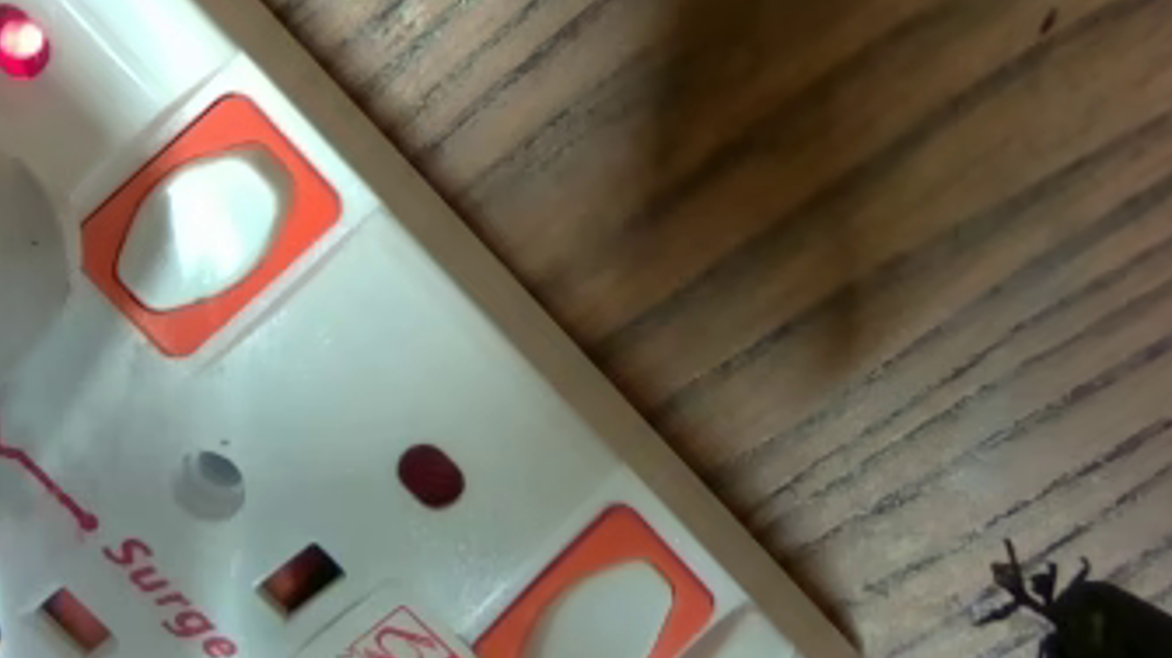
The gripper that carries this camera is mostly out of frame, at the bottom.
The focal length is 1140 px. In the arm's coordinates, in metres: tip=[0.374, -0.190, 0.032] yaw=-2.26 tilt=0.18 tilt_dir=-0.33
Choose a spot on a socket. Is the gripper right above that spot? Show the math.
Socket: at (267, 544)
Spot straight below the gripper: (509, 543)
Gap right in the image ≈ -0.024 m
Gap up in the image ≈ -0.001 m
Image right, in the arm's axes = (cos(yaw), sin(yaw)) = (cos(-2.26), sin(-2.26)) = (-0.636, -0.772)
Image up, in the arm's axes = (-sin(yaw), cos(yaw)) = (0.772, -0.636)
Move = gap right × image right + gap up × image up = -0.024 × (-0.636, -0.772) + (-0.001) × (0.772, -0.636) = (0.014, 0.019) m
Target = tip + move = (0.374, -0.190) + (0.014, 0.019) = (0.388, -0.171) m
Distance to move = √(0.014² + 0.019²) = 0.024 m
Lined up (within 0.02 m)? 0.024 ≥ 0.02, so no
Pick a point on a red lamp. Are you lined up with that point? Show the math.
Red lamp: at (19, 43)
Spot straight below the gripper: (509, 543)
Gap right in the image ≈ -0.044 m
Gap up in the image ≈ 0.048 m
Image right, in the arm's axes = (cos(yaw), sin(yaw)) = (cos(-2.26), sin(-2.26)) = (-0.636, -0.772)
Image up, in the arm's axes = (-sin(yaw), cos(yaw)) = (0.772, -0.636)
Move = gap right × image right + gap up × image up = -0.044 × (-0.636, -0.772) + 0.048 × (0.772, -0.636) = (0.065, 0.003) m
Target = tip + move = (0.374, -0.190) + (0.065, 0.003) = (0.439, -0.187) m
Distance to move = √(0.065² + 0.003²) = 0.065 m
Lined up (within 0.02 m)? 0.065 ≥ 0.02, so no
